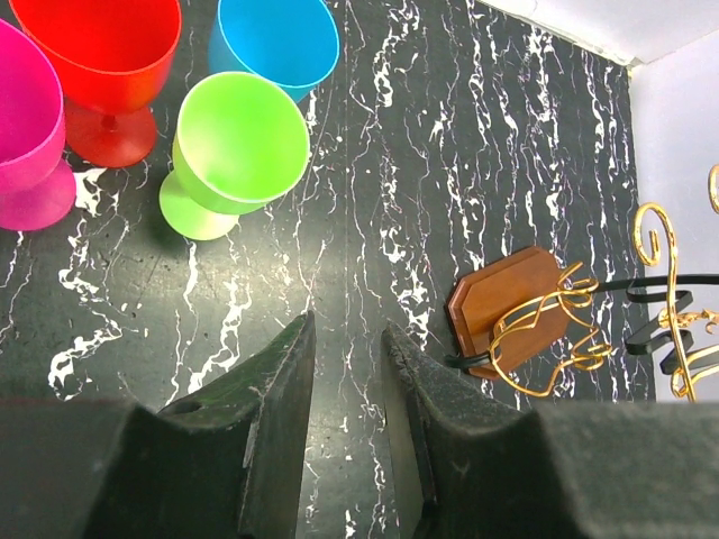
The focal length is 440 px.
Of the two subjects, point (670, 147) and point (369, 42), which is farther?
point (670, 147)

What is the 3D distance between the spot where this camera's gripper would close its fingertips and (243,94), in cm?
20.2

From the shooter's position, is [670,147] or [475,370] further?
[670,147]

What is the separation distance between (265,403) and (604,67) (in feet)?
3.012

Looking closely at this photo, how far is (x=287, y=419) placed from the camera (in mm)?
91

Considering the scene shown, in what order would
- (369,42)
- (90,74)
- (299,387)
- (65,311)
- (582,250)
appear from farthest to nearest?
1. (582,250)
2. (369,42)
3. (65,311)
4. (90,74)
5. (299,387)

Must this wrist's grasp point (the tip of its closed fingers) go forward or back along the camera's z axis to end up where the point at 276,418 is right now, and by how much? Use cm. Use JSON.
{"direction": "back", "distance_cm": 7.1}

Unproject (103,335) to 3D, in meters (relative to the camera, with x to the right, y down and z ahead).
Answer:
(-0.207, 0.052, 0.366)

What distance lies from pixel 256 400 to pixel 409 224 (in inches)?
18.32

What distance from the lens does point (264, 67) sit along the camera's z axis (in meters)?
0.366

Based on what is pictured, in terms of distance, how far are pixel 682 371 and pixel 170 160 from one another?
1.450ft

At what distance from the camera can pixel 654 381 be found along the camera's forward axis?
2.427 ft

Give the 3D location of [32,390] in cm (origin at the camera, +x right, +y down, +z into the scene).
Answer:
(-24.9, 9.2, 33.9)

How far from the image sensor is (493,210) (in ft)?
1.966

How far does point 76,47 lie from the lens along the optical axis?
0.299 m

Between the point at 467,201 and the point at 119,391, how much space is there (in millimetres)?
450

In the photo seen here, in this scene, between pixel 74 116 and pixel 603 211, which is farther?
pixel 603 211

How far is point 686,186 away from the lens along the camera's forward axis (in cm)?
74.6

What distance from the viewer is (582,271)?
0.677 m

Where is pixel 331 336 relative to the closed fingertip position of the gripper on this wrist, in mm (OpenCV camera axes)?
(-19, 48, 316)

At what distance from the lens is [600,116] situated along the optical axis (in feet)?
2.449

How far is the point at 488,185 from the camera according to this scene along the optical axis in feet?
1.967

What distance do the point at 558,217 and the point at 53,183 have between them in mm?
637

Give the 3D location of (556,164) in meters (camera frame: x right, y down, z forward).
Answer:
(0.317, -0.167, 0.675)

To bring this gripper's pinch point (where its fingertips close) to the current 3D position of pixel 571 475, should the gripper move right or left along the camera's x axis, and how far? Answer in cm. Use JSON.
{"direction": "right", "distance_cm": 1.7}

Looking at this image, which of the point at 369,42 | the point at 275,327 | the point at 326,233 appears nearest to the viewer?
the point at 275,327

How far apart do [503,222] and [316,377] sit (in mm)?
339
